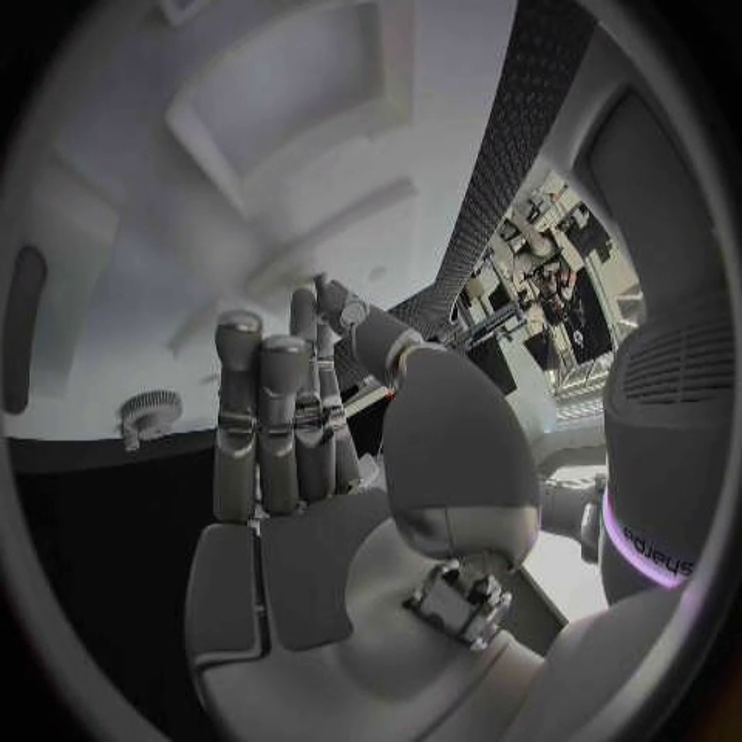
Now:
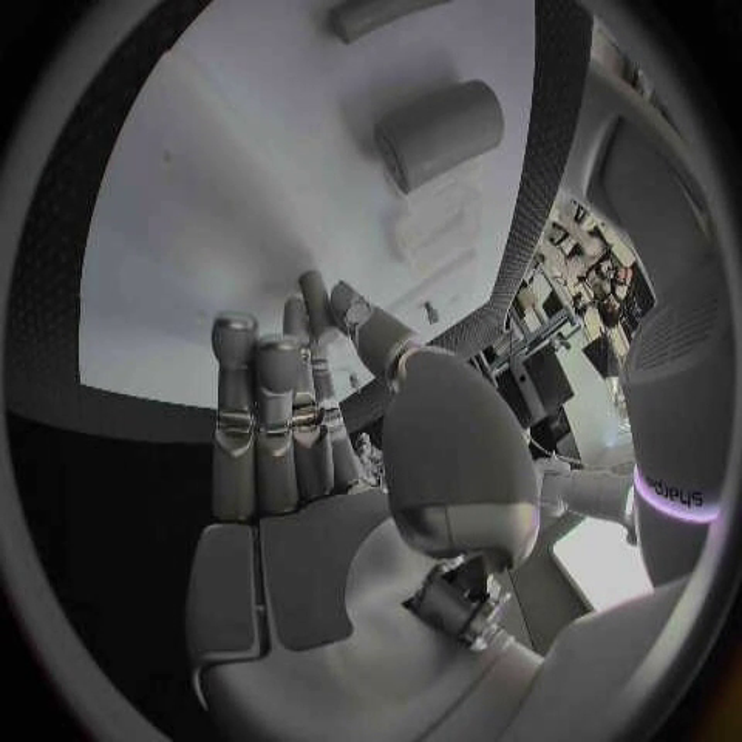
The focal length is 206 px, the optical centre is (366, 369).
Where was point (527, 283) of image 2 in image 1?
[475, 275]
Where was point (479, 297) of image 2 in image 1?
[420, 281]
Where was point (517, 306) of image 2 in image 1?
[463, 297]
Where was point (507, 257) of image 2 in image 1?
[465, 221]
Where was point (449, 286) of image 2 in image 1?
[363, 249]
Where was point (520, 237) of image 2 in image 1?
[487, 192]
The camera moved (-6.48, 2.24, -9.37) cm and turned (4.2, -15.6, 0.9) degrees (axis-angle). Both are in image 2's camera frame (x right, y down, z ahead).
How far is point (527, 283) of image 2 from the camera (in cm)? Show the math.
Same point in image 1: (475, 275)
Lens distortion: too large to triangulate
Depth by eye ≈ 106.4 cm
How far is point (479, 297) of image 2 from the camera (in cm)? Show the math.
Same point in image 1: (420, 281)
Lens distortion: too large to triangulate
Depth by eye ≈ 29.1 cm
